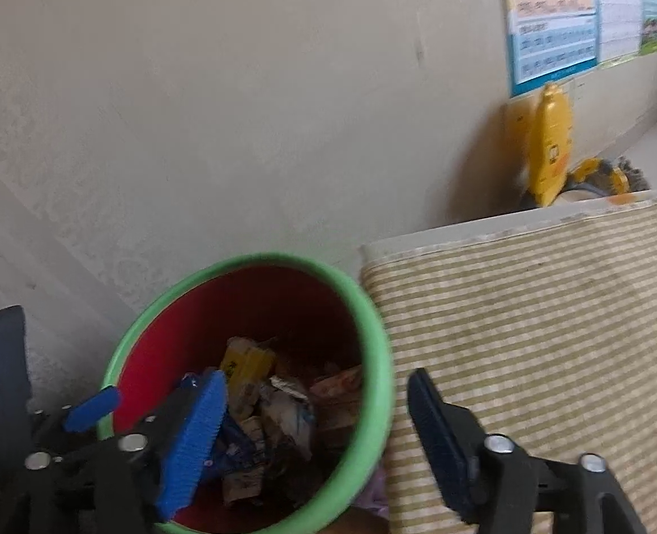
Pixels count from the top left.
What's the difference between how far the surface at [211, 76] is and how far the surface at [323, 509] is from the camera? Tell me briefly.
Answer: My estimate is 14.9 cm.
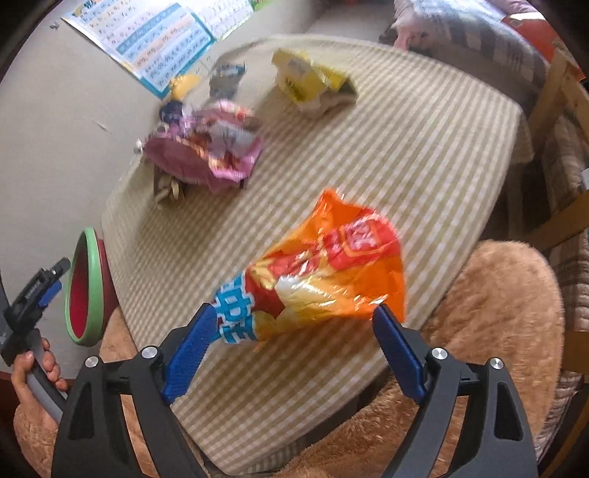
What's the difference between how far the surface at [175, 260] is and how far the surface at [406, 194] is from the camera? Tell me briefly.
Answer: My estimate is 6.8 cm.
